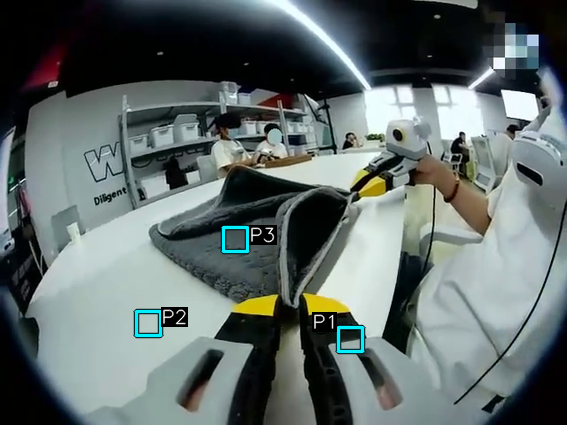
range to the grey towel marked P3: 0.23 m
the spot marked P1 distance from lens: 0.06 m
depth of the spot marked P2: 0.11 m
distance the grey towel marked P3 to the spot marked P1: 0.19 m
